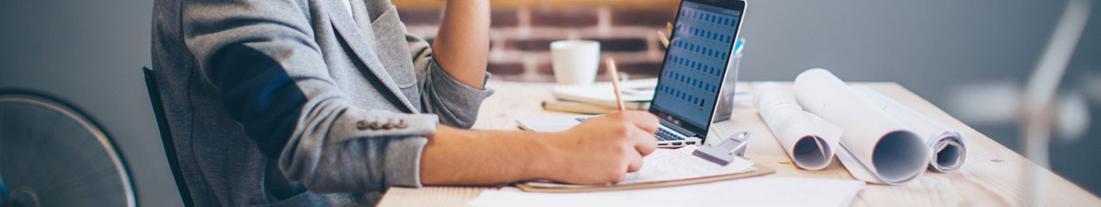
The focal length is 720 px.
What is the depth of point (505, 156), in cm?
80.4
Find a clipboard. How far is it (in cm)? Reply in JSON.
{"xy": [643, 184], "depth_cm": 81.6}
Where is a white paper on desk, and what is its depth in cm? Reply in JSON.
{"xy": [677, 167], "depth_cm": 88.3}
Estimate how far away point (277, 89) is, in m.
0.762
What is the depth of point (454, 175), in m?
0.803
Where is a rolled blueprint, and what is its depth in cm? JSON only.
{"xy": [863, 131], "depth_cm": 90.7}
